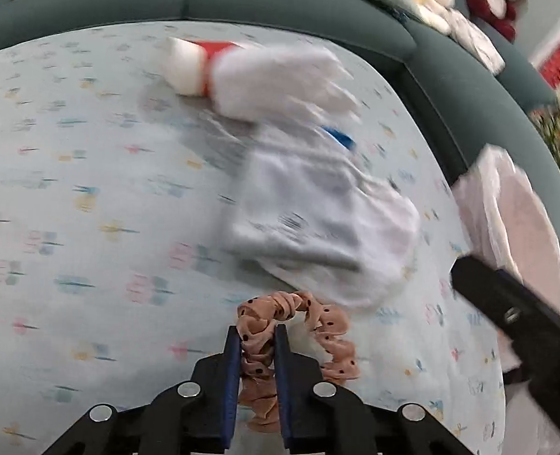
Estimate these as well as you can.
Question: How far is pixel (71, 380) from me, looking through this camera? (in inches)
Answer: 4.1 in.

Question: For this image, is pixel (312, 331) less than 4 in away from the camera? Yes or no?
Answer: No.

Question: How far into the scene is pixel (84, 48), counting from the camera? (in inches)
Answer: 9.0 in.

